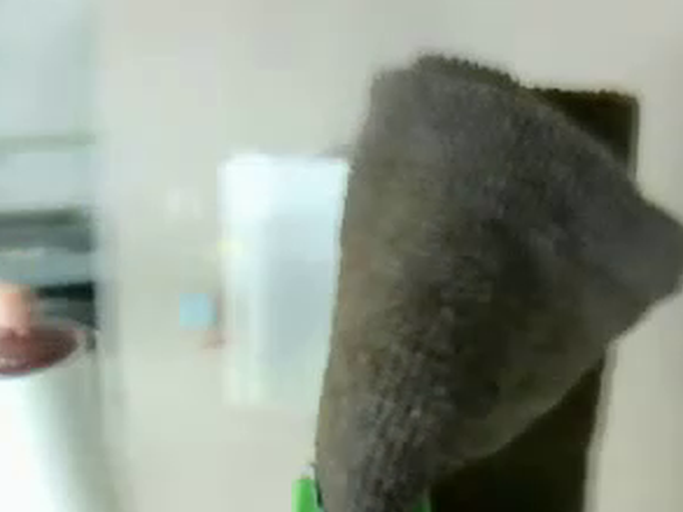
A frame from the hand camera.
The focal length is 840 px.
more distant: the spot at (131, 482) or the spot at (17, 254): spot at (17, 254)
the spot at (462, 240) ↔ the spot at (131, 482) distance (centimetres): 67
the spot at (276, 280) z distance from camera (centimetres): 35
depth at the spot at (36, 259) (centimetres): 211
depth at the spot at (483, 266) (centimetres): 12
